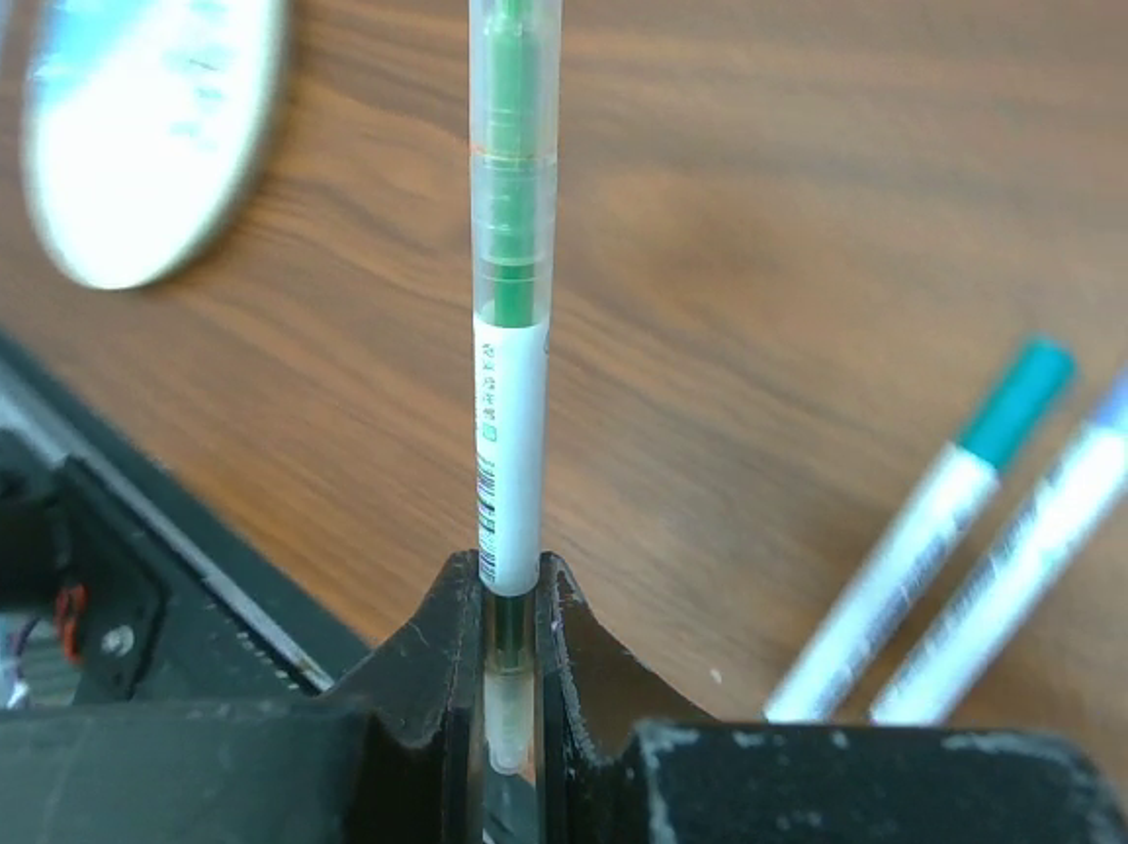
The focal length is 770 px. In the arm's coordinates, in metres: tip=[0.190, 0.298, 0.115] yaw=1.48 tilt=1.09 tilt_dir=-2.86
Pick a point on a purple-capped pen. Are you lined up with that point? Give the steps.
Purple-capped pen: pixel (1078, 493)
Spot straight below the gripper: (701, 567)
Offset right in the picture: about 0.093 m
Offset up in the picture: about 0.017 m
Picture right, in the arm's axes = (cos(yaw), sin(yaw)) = (cos(1.48), sin(1.48)) = (0.091, 0.996)
Picture up, in the arm's axes = (-sin(yaw), cos(yaw)) = (-0.996, 0.091)
Move = offset right * picture right + offset up * picture up = 0.093 * (0.091, 0.996) + 0.017 * (-0.996, 0.091) = (-0.008, 0.094) m
Target = tip + move = (0.190, 0.298) + (-0.008, 0.094) = (0.182, 0.392) m
Length of the move = sqrt((-0.008)^2 + 0.094^2) = 0.094 m
Lined up (within 0.02 m)? 0.094 >= 0.02, so no
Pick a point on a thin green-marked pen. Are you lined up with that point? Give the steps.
Thin green-marked pen: pixel (513, 47)
Spot straight below the gripper: (701, 567)
Offset right in the picture: about 0.041 m, after correcting for the viewing angle (in raw pixels, the point is left of the landing spot)
Offset up in the picture: about 0.060 m
Picture right, in the arm's axes = (cos(yaw), sin(yaw)) = (cos(1.48), sin(1.48)) = (0.091, 0.996)
Picture up, in the arm's axes = (-sin(yaw), cos(yaw)) = (-0.996, 0.091)
Move = offset right * picture right + offset up * picture up = 0.041 * (0.091, 0.996) + 0.060 * (-0.996, 0.091) = (-0.056, 0.046) m
Target = tip + move = (0.190, 0.298) + (-0.056, 0.046) = (0.134, 0.344) m
Length of the move = sqrt((-0.056)^2 + 0.046^2) = 0.072 m
Lined up (within 0.02 m)? 0.072 >= 0.02, so no
